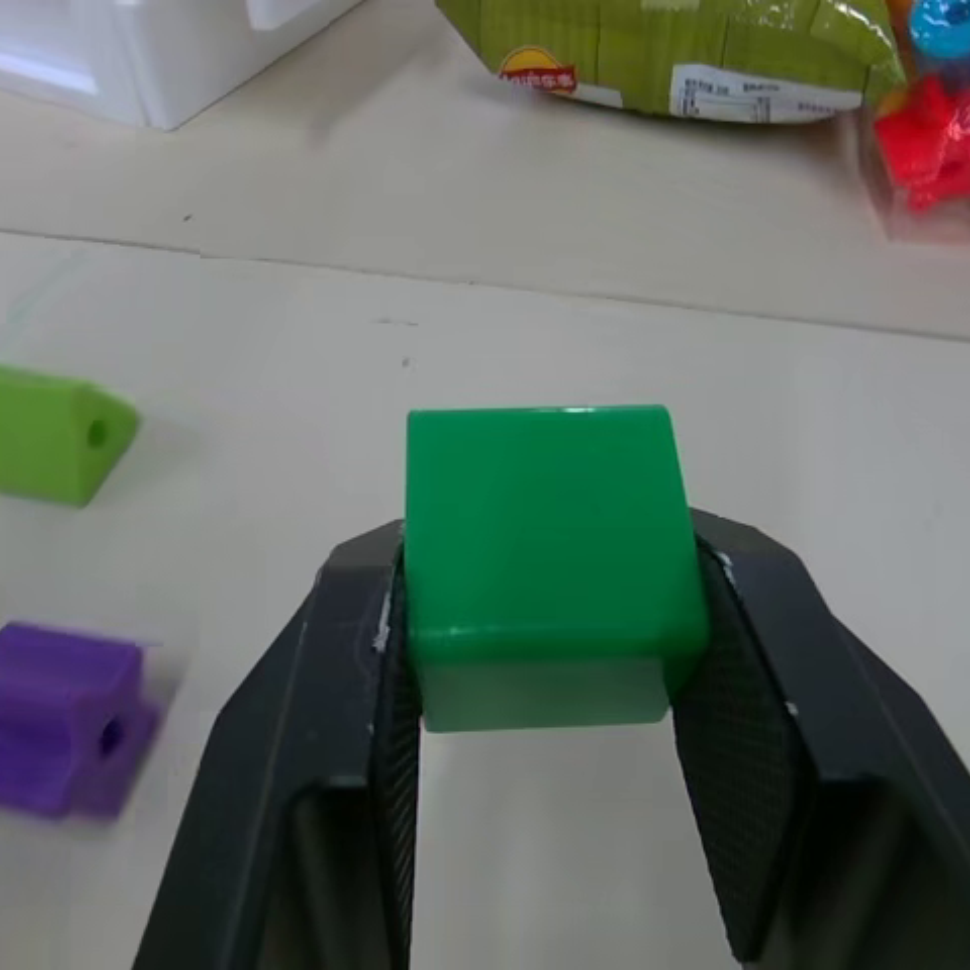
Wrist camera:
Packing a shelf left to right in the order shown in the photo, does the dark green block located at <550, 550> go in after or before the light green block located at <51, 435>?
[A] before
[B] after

[B] after

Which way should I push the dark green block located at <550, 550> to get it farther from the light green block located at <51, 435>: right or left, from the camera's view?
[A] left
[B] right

[B] right

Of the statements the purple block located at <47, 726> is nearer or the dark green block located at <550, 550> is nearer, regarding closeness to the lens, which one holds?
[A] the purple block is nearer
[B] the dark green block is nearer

[B] the dark green block is nearer

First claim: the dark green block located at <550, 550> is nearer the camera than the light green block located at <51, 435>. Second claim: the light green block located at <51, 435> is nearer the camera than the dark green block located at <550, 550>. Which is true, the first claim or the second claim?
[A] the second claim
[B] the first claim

[B] the first claim

